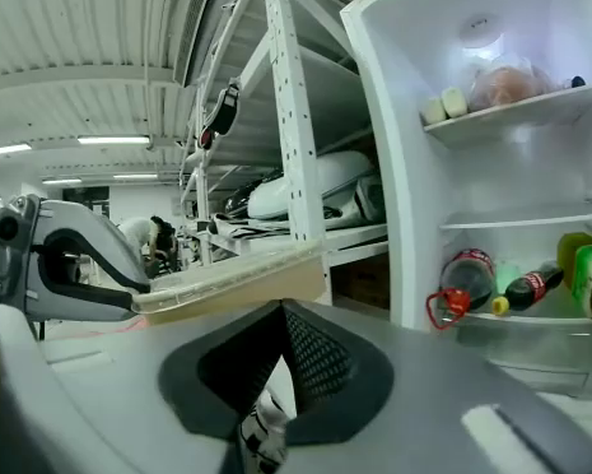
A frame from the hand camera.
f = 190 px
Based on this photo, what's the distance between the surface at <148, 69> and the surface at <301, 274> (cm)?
approximately 254.6 cm
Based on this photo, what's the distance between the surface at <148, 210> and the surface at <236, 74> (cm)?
approximately 392.2 cm
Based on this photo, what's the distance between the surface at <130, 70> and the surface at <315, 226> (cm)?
approximately 270.0 cm
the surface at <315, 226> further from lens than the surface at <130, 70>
no
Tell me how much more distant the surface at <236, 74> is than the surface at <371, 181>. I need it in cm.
approximately 23.4 cm
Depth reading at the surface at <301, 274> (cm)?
approximately 15.5 cm
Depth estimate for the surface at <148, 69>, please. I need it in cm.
approximately 120.2 cm
